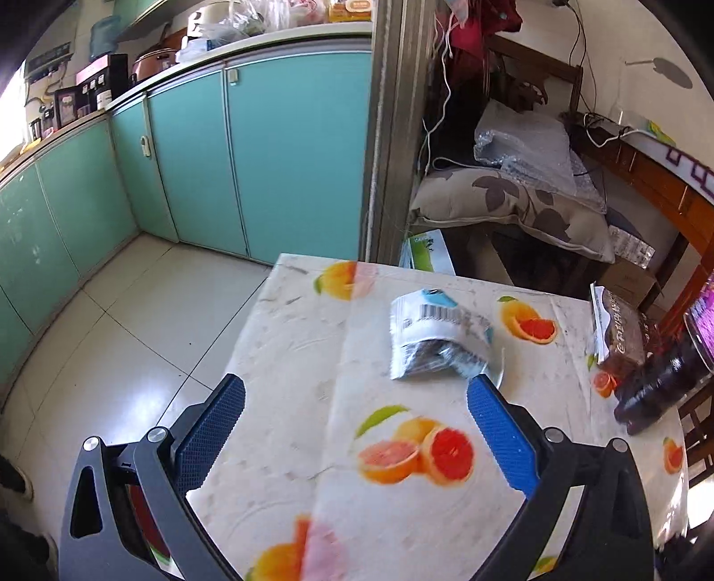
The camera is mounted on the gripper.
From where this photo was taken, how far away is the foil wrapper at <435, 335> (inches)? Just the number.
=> 7.0
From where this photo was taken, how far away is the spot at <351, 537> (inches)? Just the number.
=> 4.4
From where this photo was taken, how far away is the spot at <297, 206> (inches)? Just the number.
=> 28.0
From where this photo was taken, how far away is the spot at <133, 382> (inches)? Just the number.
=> 22.9
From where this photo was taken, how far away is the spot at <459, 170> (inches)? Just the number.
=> 20.3
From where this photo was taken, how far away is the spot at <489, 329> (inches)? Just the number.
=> 7.7
